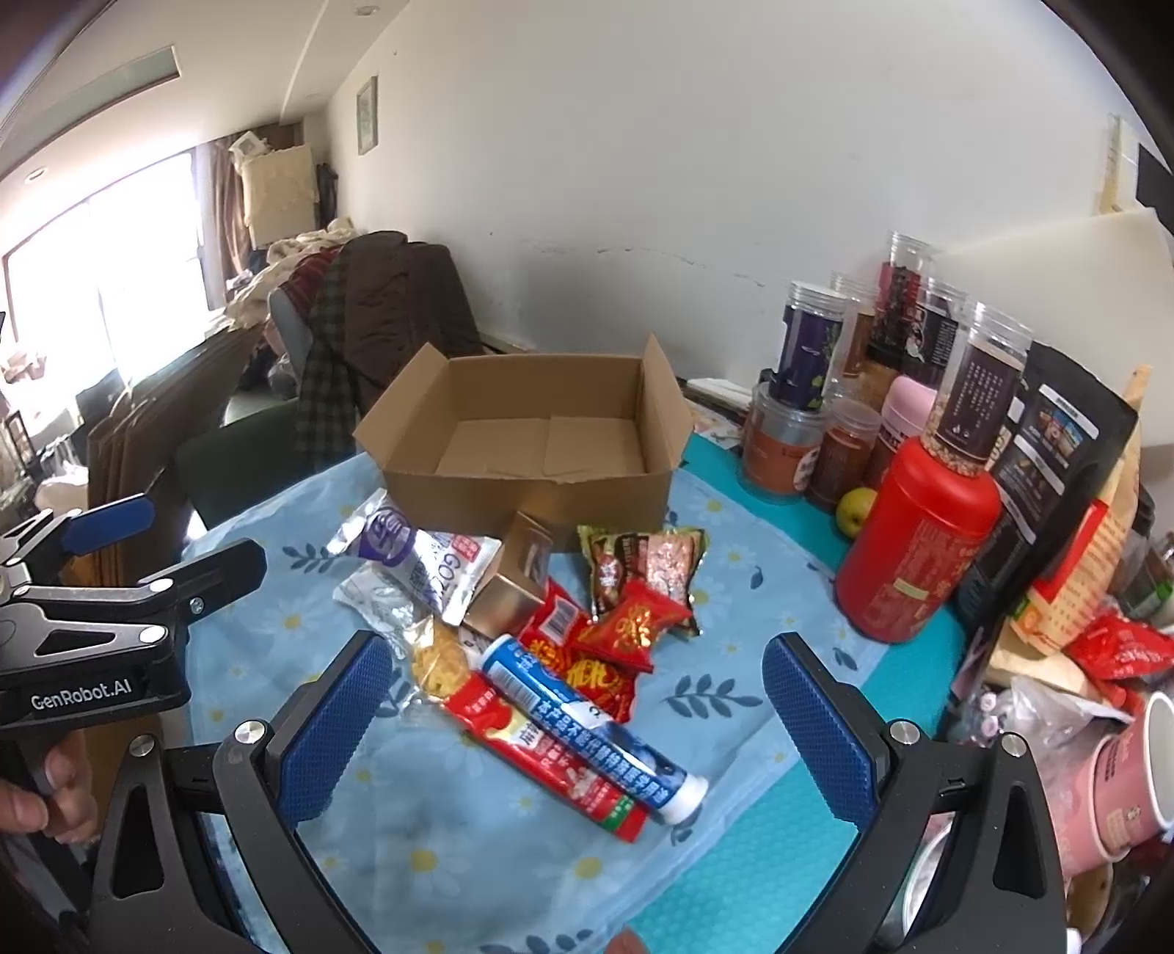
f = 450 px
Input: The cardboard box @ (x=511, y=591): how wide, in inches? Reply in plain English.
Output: The real-world width of the cardboard box @ (x=511, y=591) is close to 1.5 in.
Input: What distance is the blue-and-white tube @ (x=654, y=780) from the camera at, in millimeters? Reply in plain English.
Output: The blue-and-white tube @ (x=654, y=780) has a depth from the camera of 202 mm.
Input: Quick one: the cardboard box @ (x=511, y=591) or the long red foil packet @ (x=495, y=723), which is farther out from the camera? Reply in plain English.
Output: When the long red foil packet @ (x=495, y=723) and the cardboard box @ (x=511, y=591) are compared by camera distance, the farther is the cardboard box.
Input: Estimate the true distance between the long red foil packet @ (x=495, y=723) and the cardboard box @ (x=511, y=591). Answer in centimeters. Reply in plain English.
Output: The long red foil packet @ (x=495, y=723) and the cardboard box @ (x=511, y=591) sit about 8.1 cm from each other.
